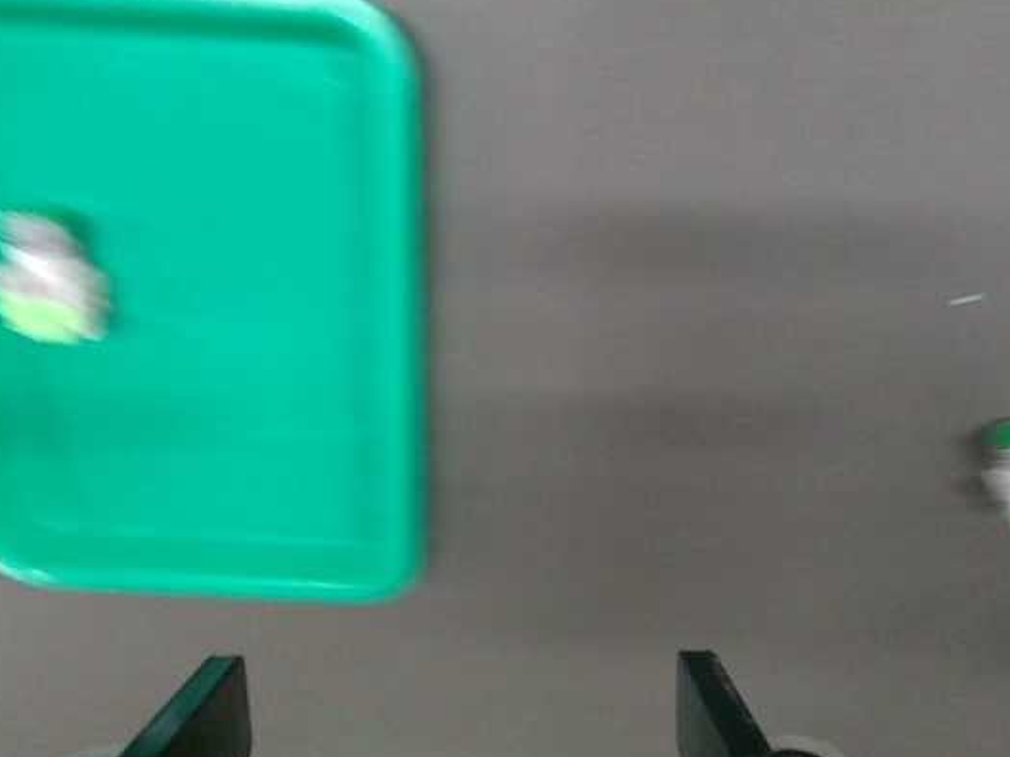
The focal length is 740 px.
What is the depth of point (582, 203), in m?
0.377
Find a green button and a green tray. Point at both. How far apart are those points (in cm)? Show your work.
Green button: pixel (44, 280), depth ≈ 36.8 cm
Green tray: pixel (396, 339), depth ≈ 37.8 cm
Difference in the image plane ≈ 17.8 cm
Depth difference = 37.8 - 36.8 = 1.0 cm
Distance = sqrt(difference in the image plane^2 + depth difference^2) = sqrt(17.8^2 + 1.0^2) = 17.8 cm
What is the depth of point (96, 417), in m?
0.433
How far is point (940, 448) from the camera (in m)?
0.437
